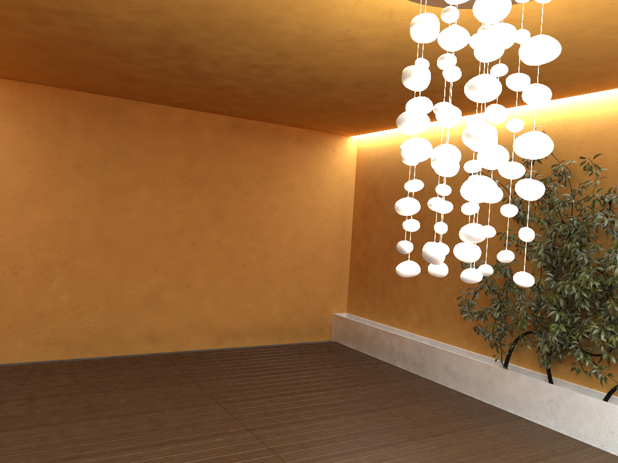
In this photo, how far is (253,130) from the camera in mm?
7042

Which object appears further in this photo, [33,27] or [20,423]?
[20,423]

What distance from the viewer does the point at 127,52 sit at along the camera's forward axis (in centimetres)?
438

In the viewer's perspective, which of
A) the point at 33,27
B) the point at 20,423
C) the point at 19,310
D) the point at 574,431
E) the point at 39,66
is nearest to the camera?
the point at 33,27

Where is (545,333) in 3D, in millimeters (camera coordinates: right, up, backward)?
(2162, -936, -4897)

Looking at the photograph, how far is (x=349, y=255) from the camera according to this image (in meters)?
7.93

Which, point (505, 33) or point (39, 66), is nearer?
point (505, 33)

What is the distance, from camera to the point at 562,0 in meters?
2.91

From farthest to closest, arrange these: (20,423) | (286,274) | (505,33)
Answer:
(286,274) > (20,423) > (505,33)

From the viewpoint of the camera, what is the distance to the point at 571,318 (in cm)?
474

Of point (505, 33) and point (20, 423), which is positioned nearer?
point (505, 33)

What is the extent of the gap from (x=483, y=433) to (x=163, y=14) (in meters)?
4.09

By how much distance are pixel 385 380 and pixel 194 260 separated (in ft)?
8.97

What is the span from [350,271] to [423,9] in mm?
5128

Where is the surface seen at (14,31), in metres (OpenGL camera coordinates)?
(-2.20, 1.50, -4.00)

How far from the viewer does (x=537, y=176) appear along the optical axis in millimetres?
5276

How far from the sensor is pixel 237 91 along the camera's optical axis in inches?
215

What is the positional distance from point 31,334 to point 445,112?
5327 millimetres

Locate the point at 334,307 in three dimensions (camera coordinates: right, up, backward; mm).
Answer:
(366, -1117, -7830)

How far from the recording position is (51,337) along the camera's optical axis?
5918 mm

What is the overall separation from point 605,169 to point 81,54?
462 cm

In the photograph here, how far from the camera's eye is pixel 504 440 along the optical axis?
4.41m

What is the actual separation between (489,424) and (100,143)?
16.4 feet
